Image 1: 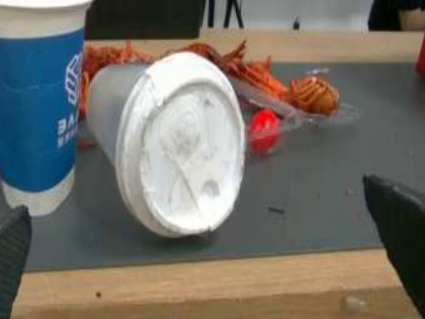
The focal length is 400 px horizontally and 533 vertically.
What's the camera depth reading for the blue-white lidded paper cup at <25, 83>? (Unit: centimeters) 22.3 cm
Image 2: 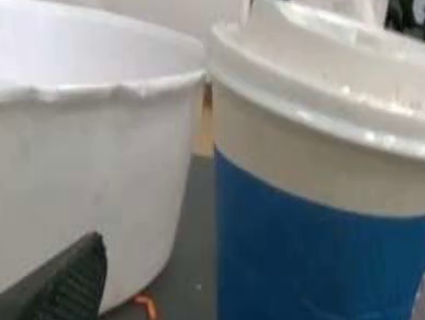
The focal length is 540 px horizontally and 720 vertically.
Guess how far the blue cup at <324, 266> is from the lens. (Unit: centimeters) 12.8 cm
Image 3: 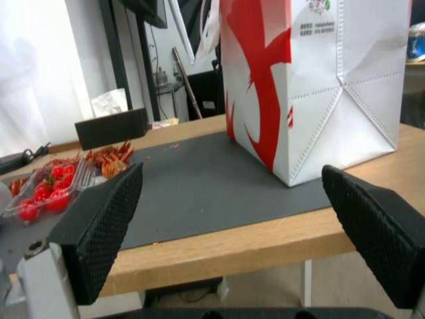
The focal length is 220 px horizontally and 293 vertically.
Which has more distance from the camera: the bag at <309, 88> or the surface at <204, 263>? the bag at <309, 88>
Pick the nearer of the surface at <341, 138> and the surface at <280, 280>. the surface at <341, 138>
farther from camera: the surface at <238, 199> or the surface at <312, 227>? the surface at <238, 199>
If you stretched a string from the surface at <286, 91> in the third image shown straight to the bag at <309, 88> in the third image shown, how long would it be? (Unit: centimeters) 3.3 cm
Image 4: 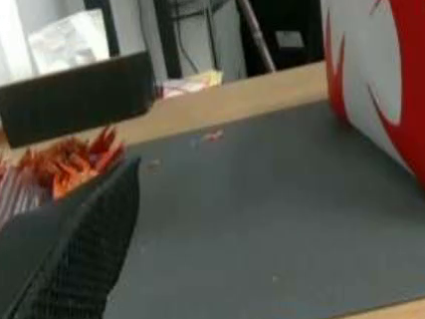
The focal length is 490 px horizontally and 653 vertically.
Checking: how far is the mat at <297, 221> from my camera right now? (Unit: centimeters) 35.2 cm
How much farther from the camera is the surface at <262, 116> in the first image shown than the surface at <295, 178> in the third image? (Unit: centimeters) 6.0 cm
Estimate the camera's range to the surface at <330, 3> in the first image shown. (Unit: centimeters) 310.8 cm
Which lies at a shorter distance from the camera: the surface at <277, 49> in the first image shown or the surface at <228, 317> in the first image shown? the surface at <228, 317> in the first image shown
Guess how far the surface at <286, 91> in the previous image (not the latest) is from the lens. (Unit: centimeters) 27.2 cm
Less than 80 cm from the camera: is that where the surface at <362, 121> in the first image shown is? yes
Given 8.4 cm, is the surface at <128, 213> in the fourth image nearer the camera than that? no
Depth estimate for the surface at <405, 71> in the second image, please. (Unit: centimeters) 11.6 cm
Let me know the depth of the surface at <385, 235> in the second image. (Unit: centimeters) 12.3 cm
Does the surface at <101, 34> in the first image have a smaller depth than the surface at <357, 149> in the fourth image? no
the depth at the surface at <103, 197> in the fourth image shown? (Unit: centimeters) 10.8 cm
